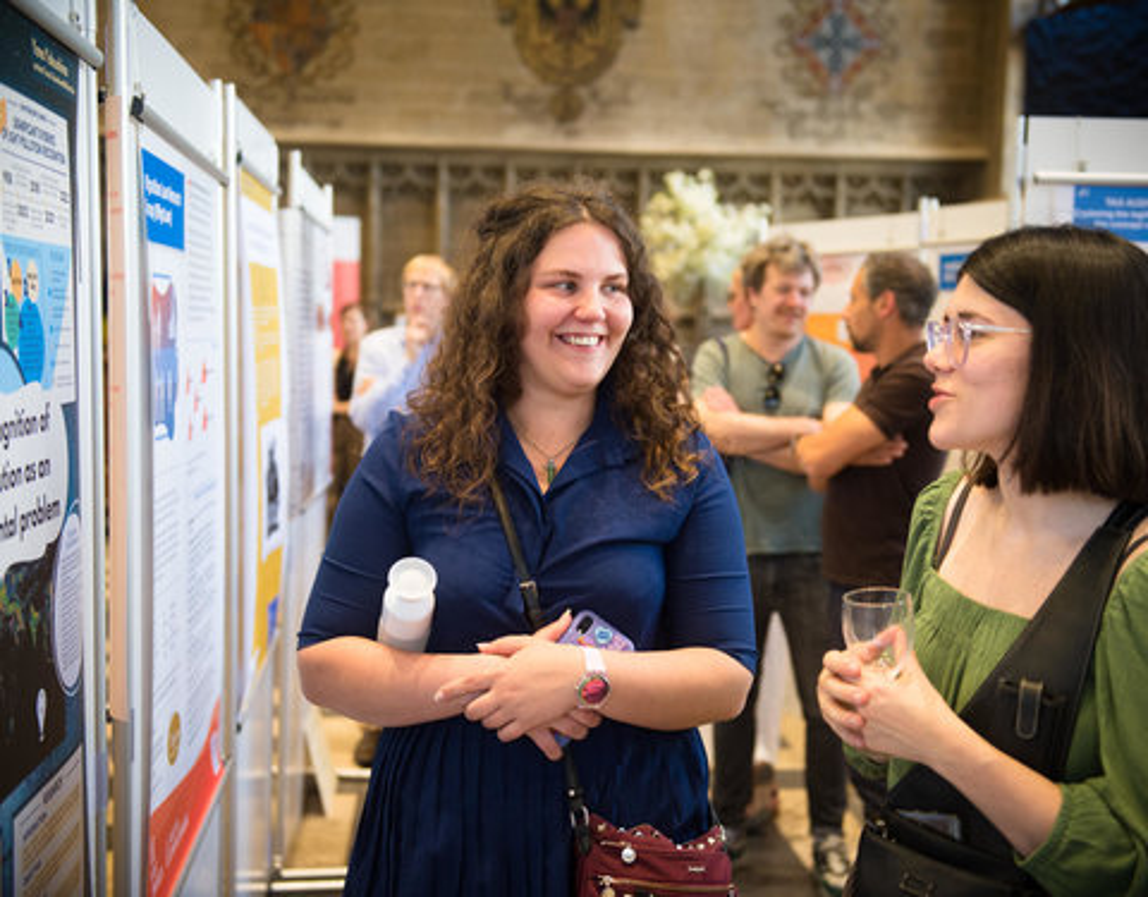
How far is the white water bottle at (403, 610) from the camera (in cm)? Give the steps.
Edges: (416, 557), (400, 651)
Physical span ≈ 13.5 cm
Span in the image = √((416 - 400)² + (651 - 557)²) = 95 px
Focal length ≈ 1080 px
Depth = focal length · physical span / span in the image = 1080 · 13.5 / 95 = 153.5 cm
